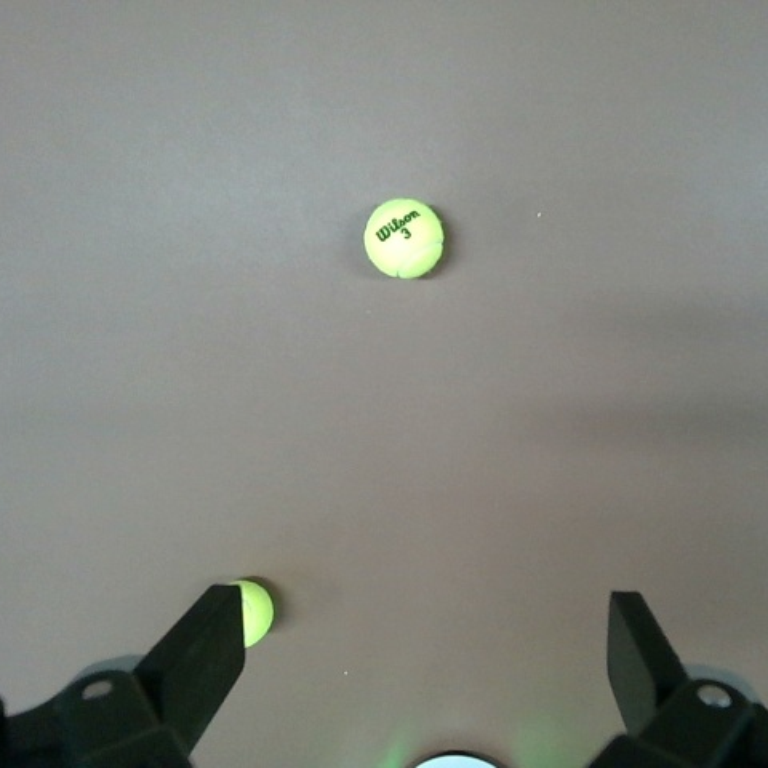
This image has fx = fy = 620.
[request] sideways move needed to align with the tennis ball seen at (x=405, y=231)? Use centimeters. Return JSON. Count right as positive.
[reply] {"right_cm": -4.1}
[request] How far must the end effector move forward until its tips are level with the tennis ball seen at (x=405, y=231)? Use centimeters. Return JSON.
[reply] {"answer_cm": 37.0}
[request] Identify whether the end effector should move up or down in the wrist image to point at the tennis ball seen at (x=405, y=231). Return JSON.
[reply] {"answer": "up"}
